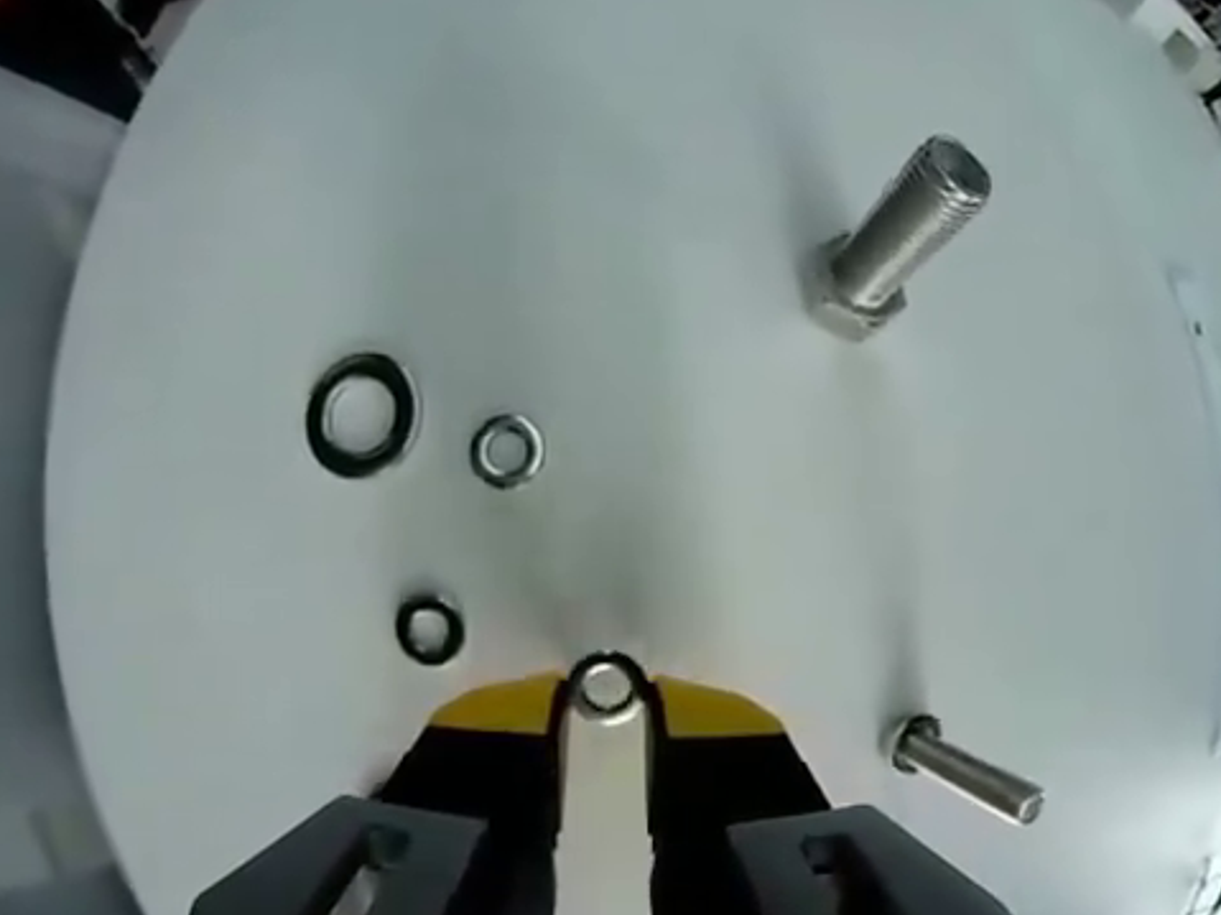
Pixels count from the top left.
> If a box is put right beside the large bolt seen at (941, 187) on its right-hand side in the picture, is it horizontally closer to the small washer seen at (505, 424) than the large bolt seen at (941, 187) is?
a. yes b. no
b.
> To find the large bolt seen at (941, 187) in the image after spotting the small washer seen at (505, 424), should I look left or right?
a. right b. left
a.
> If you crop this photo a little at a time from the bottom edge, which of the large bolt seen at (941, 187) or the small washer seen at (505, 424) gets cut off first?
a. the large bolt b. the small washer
b.
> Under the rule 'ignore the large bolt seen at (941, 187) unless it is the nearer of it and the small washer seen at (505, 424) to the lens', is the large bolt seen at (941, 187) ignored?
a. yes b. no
b.
